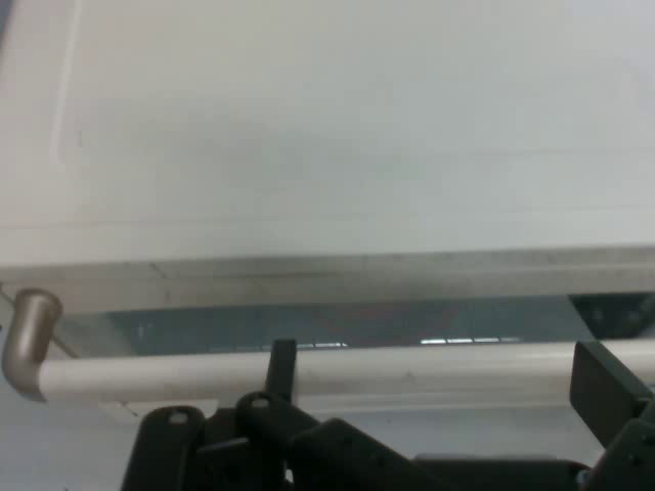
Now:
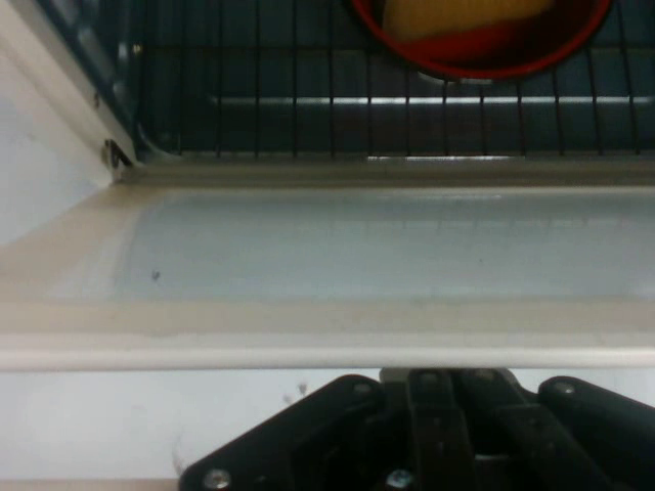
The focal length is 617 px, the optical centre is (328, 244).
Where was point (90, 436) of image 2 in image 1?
out of view
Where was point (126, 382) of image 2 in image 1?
out of view
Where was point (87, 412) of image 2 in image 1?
out of view
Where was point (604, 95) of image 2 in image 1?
[482, 338]
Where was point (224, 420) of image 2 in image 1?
out of view
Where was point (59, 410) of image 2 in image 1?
out of view
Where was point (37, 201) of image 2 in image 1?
[70, 427]
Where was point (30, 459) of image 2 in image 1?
out of view
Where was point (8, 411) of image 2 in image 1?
out of view
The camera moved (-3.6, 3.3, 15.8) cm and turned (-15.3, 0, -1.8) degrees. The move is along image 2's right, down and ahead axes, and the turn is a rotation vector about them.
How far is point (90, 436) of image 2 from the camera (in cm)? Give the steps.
In image 1: out of view, so can't triangulate
Estimated depth ≈ 38.1 cm
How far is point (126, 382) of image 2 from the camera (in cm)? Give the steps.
In image 1: out of view, so can't triangulate
Estimated depth ≈ 38.9 cm
